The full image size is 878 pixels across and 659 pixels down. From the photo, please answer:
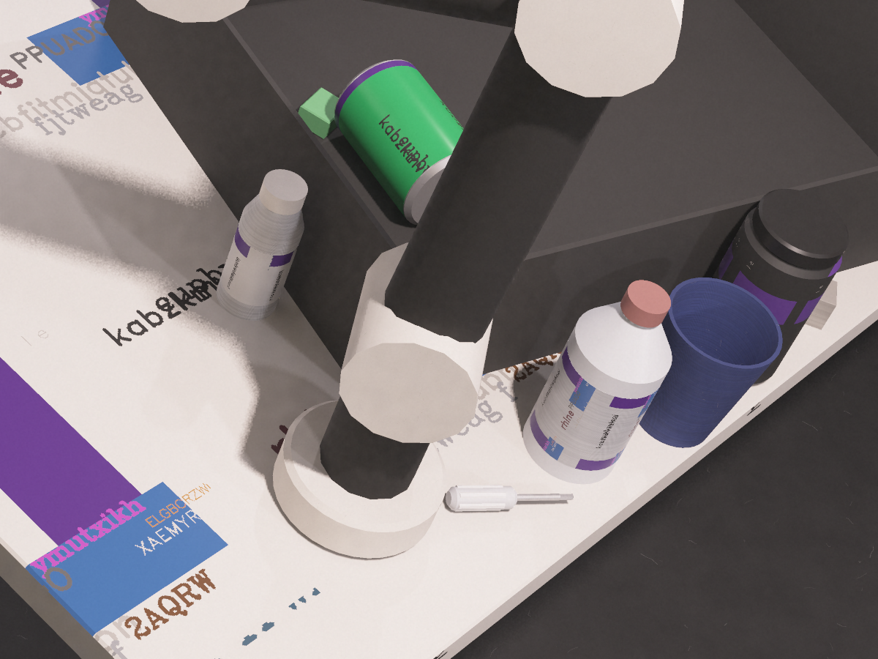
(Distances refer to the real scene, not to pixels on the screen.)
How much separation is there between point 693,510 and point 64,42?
134.2 cm

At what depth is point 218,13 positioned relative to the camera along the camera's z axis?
111.7 cm

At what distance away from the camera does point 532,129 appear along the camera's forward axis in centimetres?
113.7

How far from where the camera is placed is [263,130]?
4.877ft

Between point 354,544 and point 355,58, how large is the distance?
502 mm

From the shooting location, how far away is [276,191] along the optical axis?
1.410 meters

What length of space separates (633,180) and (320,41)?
273 millimetres

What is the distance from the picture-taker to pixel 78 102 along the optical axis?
1576mm

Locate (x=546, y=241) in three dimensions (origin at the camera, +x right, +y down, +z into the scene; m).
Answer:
(0.081, -0.067, 1.626)

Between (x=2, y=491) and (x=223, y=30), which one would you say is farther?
(x=223, y=30)

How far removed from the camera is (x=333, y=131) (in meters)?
1.638

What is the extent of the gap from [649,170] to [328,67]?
270 millimetres

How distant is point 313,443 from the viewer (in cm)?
137.0

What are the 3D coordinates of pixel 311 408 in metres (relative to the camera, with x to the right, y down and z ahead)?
(-0.083, 0.052, 1.393)

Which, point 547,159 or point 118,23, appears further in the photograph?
point 118,23

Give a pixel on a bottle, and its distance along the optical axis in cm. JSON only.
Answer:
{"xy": [263, 247], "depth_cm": 142.8}

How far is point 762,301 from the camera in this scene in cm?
152.1

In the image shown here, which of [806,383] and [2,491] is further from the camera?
[806,383]
